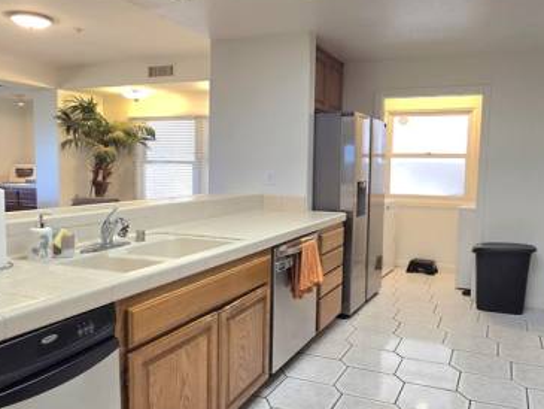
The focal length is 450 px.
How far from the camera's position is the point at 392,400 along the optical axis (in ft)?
7.73

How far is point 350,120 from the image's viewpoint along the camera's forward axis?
139 inches

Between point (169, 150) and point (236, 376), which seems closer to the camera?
point (236, 376)

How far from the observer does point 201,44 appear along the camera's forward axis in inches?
189

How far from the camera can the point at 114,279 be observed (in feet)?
4.89

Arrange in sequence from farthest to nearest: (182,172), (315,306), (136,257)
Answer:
(182,172)
(315,306)
(136,257)

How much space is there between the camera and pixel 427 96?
425cm

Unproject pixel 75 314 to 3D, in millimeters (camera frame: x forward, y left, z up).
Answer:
(1311, 554, -312)

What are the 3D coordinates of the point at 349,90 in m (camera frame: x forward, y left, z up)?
(4.54, -0.81, 1.16)

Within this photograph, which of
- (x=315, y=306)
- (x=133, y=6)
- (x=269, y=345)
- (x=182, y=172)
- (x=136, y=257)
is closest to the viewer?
(x=136, y=257)

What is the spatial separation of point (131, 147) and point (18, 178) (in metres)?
2.09

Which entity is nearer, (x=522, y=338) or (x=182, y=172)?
(x=522, y=338)

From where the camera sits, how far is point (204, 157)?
6.57 m

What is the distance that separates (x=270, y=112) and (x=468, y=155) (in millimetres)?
2686

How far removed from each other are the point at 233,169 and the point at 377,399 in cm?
223

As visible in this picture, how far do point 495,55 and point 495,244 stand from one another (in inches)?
67.0

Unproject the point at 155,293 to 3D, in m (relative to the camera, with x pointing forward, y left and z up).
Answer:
(1.63, 0.41, -0.32)

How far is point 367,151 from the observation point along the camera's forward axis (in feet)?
12.6

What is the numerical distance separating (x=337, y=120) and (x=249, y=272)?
5.81 ft

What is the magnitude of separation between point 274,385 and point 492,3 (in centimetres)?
271

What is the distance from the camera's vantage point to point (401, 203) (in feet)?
17.9

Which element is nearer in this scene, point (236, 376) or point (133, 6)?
point (236, 376)

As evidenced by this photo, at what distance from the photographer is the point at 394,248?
18.1 ft
